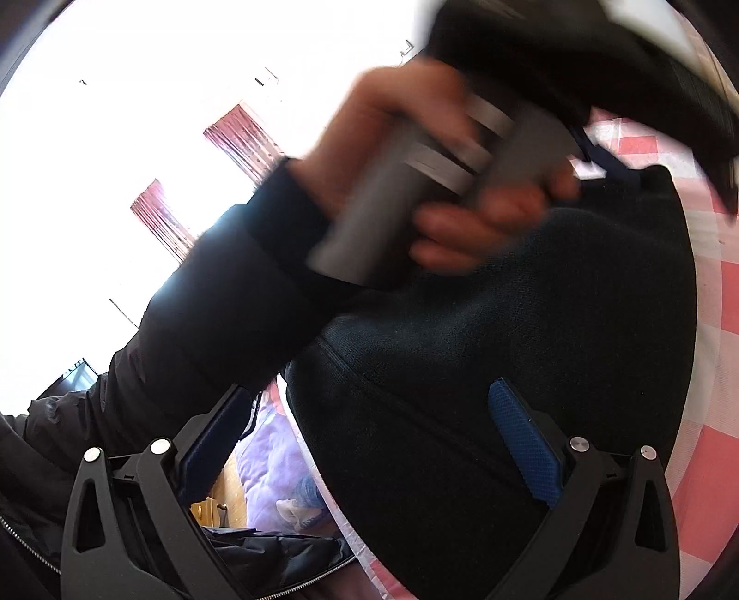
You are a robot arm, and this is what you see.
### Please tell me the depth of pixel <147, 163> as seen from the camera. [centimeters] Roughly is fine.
roughly 293 cm

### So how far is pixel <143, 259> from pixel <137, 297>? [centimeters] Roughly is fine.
roughly 59 cm

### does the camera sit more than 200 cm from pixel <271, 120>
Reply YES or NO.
YES

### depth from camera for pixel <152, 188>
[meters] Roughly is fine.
roughly 3.09 m

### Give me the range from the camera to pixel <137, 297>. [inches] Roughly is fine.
roughly 127 in

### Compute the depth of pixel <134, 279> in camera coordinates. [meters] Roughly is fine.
roughly 3.18 m

